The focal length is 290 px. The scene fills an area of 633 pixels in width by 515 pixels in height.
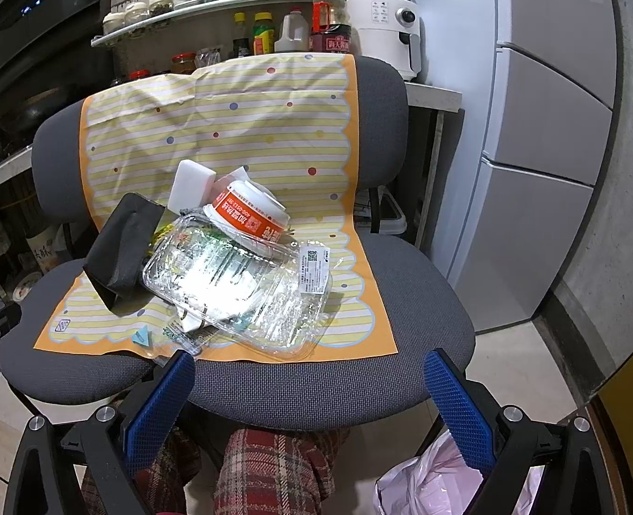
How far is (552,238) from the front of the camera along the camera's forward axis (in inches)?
25.75

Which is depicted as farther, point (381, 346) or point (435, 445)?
point (435, 445)

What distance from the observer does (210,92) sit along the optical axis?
435mm

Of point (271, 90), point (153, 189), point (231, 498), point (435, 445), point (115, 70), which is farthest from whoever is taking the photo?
point (115, 70)

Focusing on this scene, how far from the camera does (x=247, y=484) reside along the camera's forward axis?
0.774 ft

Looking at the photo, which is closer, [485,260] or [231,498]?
[231,498]

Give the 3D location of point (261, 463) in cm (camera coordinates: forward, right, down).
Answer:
(26.0, -6.1, 23.3)

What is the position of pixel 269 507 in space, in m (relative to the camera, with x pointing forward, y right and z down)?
(0.210, -0.047, 0.258)

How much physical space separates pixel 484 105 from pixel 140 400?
70.9 cm

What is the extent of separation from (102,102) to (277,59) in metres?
0.38

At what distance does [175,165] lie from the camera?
48.3 centimetres

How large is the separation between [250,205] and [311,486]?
390 mm

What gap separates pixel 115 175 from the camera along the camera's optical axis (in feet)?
1.55

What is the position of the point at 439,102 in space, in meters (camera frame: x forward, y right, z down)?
(0.548, 0.284, -0.360)

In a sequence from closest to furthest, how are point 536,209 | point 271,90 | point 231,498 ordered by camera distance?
point 231,498, point 271,90, point 536,209

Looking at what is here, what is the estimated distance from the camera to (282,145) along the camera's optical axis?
0.49m

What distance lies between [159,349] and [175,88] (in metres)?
0.46

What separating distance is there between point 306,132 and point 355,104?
4.24 inches

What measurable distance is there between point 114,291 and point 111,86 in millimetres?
879

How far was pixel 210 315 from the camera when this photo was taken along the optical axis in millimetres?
342

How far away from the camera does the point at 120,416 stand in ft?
0.20

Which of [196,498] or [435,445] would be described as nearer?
[435,445]

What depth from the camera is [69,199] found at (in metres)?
0.46
